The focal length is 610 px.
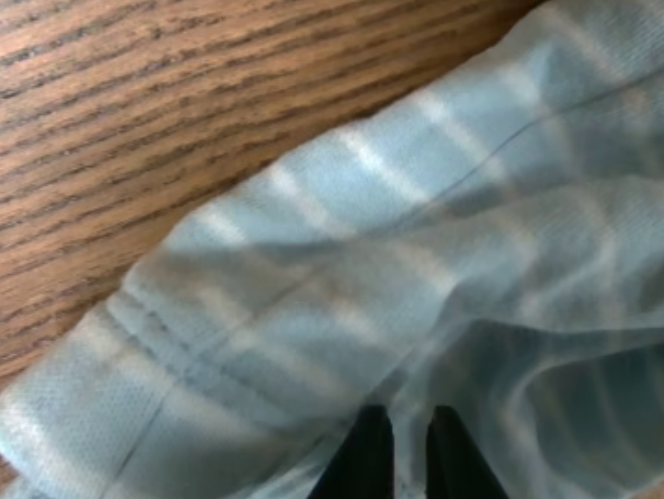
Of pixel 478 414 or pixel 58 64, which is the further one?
pixel 478 414

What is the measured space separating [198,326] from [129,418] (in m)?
0.015

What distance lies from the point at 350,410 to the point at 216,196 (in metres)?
0.035

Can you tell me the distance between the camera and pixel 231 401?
82 millimetres

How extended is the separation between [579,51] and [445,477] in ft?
0.179

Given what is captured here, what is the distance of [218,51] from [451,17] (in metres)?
0.030

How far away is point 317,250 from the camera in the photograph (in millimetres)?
81

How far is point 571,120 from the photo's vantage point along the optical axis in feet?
0.254

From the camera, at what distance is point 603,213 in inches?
3.11

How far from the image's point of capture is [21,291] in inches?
3.41

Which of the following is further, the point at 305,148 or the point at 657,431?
the point at 657,431

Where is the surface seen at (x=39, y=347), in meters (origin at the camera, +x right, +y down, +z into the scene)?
(-0.041, 0.014, 0.092)

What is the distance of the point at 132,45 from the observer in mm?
72

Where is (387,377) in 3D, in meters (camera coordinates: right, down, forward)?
(0.008, 0.018, 0.087)

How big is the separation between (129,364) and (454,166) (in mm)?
48

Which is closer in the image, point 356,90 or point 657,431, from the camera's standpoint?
point 356,90

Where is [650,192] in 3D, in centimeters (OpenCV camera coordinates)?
(4.5, -0.8, 8.0)

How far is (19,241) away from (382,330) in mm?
48

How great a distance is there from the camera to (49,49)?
7.1 cm

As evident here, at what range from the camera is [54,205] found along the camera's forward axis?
0.265 feet

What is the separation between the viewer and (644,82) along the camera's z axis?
7.6cm
